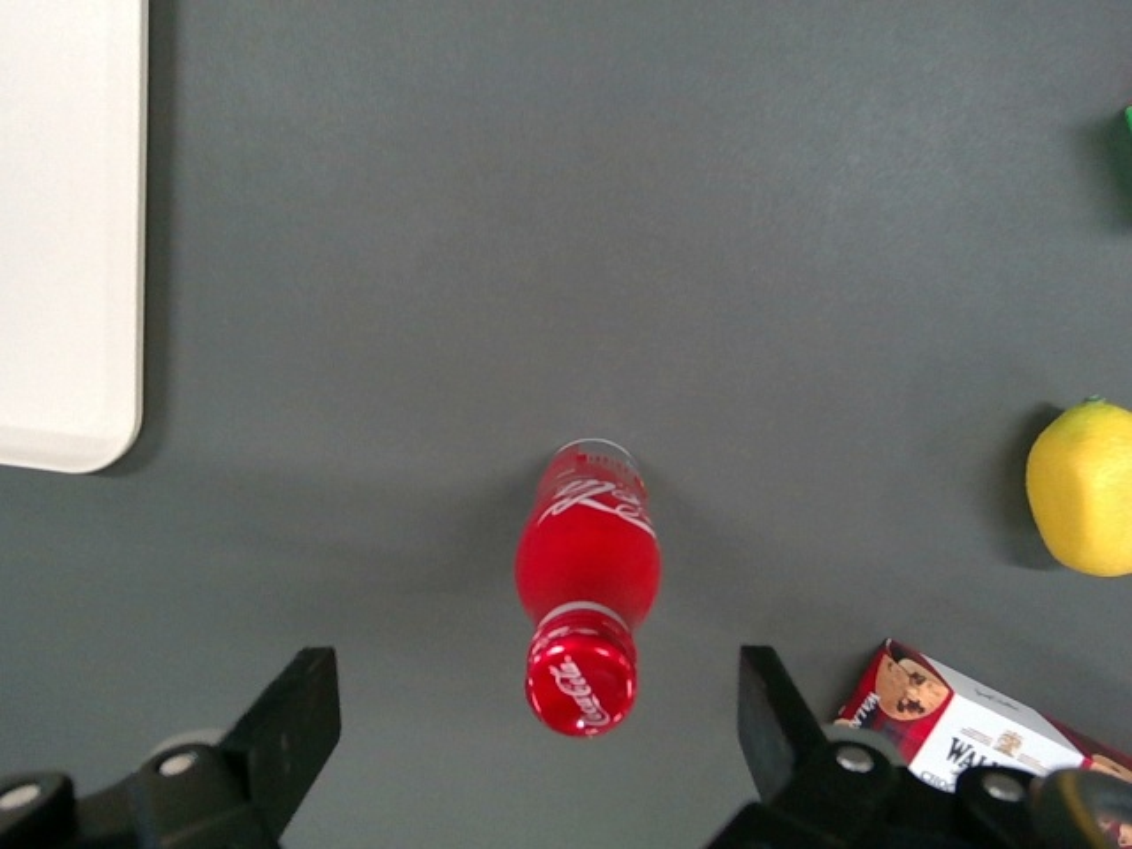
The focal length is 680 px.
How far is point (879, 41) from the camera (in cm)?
31.2
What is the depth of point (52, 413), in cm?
34.3
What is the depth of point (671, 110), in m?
0.318
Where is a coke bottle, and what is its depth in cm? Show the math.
Location: (588, 561)
Opposite edges: (517, 587), (657, 587)
Size in pixels = 657 - 517 = 140 px
True size ≈ 4.7 cm
Distance = focal length · true size / size in pixels = 680 · 4.7 / 140 = 22.8 cm
